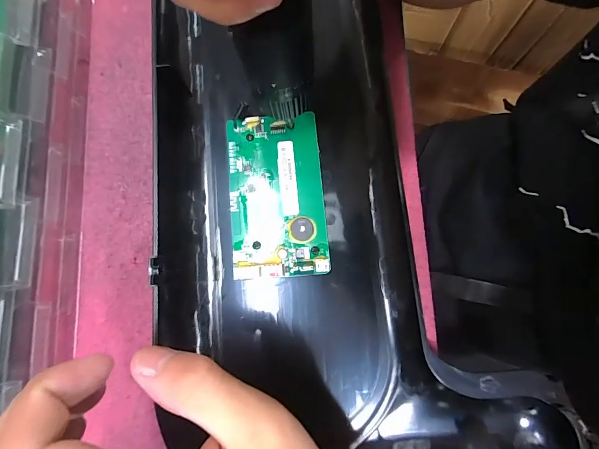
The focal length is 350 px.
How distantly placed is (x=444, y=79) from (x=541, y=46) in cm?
35.5

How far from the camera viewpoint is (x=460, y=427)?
203 millimetres

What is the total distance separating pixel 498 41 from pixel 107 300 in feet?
1.738

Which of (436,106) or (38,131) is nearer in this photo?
(38,131)

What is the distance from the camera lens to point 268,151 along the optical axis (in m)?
0.226

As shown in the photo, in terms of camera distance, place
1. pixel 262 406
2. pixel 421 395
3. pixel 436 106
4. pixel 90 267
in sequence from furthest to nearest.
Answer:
pixel 436 106
pixel 90 267
pixel 421 395
pixel 262 406

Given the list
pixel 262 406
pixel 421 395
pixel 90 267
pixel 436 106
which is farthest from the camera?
pixel 436 106

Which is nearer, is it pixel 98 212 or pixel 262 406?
pixel 262 406

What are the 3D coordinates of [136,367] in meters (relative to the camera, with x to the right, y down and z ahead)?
(-0.061, 0.052, 0.131)

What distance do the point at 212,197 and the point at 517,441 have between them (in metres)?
0.224

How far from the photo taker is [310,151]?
0.227 metres

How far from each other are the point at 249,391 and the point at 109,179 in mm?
179

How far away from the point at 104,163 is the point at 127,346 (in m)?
0.124

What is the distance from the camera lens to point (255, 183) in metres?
0.223

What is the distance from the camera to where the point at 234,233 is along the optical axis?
0.726 feet

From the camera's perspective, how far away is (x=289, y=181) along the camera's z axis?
224mm

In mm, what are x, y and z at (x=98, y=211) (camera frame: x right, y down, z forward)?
(-137, -10, 233)

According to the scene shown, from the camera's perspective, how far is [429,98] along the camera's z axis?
2.616 ft

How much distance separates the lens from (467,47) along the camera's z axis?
459mm

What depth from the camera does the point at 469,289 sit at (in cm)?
38.1

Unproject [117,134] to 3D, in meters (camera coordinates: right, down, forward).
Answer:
(-0.131, -0.066, 0.242)

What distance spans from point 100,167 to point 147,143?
3.7 cm

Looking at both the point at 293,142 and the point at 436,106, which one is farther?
the point at 436,106
